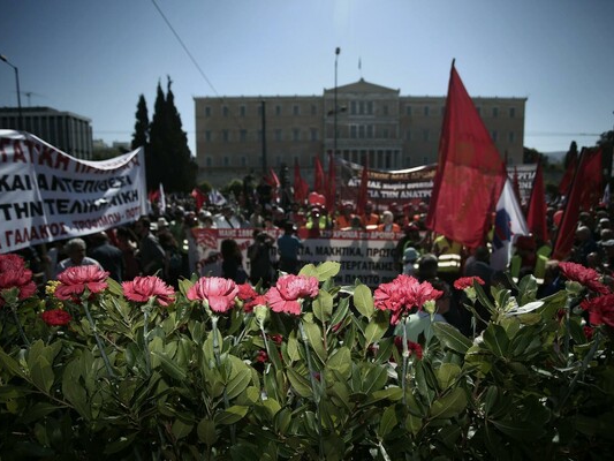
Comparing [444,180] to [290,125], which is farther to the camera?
[290,125]

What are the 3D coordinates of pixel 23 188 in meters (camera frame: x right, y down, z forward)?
(-2.25, -0.33, 3.28)

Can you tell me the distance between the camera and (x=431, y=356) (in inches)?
46.8

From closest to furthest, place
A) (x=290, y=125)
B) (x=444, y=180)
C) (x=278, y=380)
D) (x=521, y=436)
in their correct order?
(x=521, y=436) < (x=278, y=380) < (x=444, y=180) < (x=290, y=125)

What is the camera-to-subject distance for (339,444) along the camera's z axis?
0.93 metres

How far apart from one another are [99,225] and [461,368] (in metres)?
4.09

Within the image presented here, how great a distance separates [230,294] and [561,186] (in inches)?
606

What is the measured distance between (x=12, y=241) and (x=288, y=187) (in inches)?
568

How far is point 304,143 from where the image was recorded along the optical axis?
218 ft

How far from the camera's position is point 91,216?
4150 mm

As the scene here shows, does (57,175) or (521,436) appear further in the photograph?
(57,175)

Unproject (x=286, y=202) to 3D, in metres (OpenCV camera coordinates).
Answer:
(-0.79, -1.09, 15.69)

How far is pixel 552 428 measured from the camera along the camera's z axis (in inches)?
39.0

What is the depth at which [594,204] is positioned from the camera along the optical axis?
9.52 metres

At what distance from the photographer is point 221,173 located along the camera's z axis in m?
62.2

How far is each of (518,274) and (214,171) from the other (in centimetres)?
6222

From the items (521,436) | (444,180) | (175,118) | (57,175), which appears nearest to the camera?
(521,436)

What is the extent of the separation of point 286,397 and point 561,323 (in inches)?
32.9

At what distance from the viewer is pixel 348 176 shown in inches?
625

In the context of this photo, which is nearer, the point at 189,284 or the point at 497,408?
the point at 497,408

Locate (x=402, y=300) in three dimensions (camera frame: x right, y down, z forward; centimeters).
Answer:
(26, 19, 112)

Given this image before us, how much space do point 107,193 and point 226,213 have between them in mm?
6525

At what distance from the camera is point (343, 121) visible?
65.2 metres
